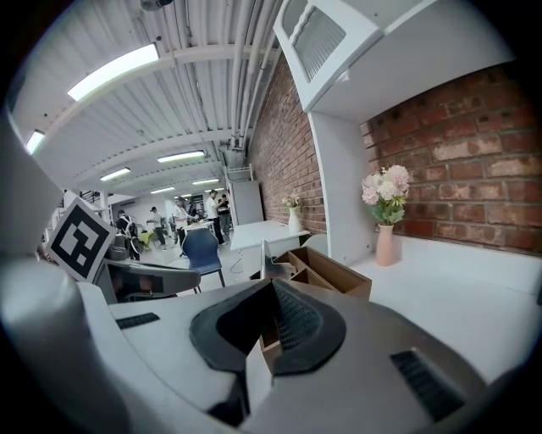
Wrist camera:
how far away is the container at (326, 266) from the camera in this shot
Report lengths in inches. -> 9.6 in.
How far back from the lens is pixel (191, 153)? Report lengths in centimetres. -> 259.4 cm from the camera.
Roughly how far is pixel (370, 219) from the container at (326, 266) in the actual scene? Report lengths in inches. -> That's roughly 12.2 in.
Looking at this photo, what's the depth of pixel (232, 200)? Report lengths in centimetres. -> 229.4 cm.
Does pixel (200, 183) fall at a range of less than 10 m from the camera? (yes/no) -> Yes.
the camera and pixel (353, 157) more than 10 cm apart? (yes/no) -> Yes.
